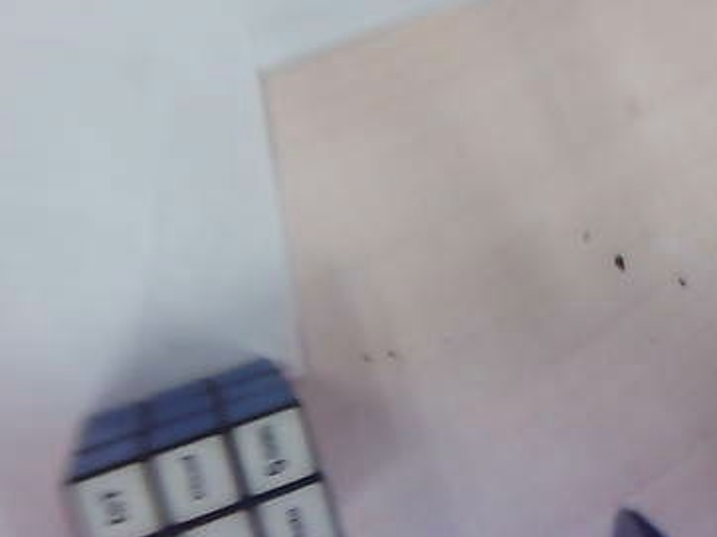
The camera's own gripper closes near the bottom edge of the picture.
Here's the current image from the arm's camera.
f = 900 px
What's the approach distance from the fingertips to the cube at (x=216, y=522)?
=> 7.9 centimeters.
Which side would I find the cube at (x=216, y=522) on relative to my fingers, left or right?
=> Left.
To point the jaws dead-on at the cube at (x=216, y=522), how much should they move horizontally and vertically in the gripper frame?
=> Left by 2.3 centimeters; down by 9.7 centimeters.
